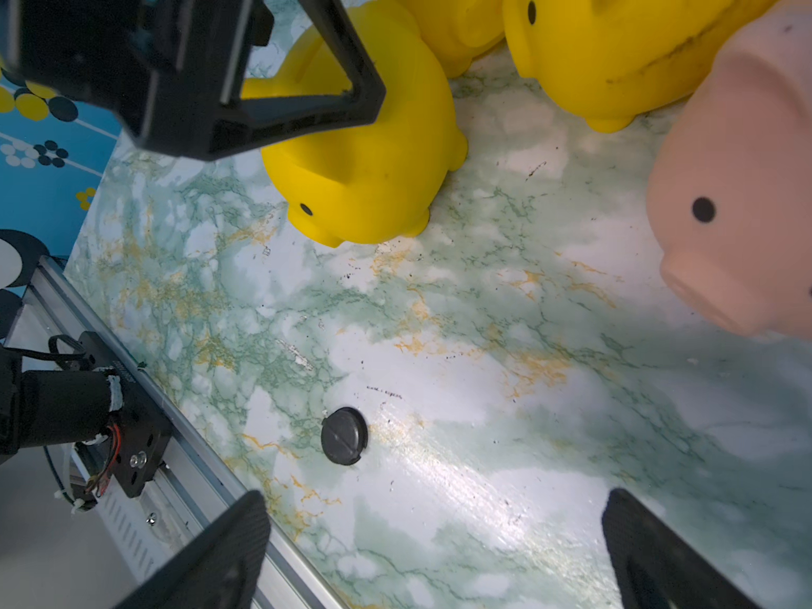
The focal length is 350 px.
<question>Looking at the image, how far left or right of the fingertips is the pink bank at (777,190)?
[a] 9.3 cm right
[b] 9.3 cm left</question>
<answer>[a] 9.3 cm right</answer>
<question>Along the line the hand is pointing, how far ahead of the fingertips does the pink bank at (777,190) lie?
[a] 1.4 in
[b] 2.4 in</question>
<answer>[a] 1.4 in</answer>
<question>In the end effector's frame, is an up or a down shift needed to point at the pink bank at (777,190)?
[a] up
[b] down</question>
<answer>[a] up</answer>
